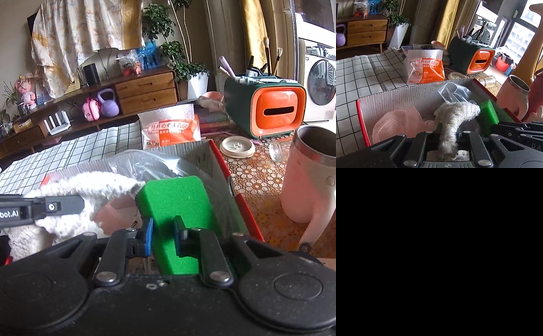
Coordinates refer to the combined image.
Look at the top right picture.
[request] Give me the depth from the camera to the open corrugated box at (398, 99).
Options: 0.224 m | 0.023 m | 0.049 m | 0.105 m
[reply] 0.224 m
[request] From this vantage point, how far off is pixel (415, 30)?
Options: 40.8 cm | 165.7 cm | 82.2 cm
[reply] 165.7 cm
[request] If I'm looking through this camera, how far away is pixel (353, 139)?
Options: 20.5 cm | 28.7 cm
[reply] 20.5 cm
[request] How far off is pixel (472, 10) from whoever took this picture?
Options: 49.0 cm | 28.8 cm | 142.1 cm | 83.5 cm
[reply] 142.1 cm
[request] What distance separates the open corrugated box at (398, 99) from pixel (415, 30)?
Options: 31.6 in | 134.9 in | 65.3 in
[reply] 65.3 in
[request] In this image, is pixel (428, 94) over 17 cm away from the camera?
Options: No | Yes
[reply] Yes
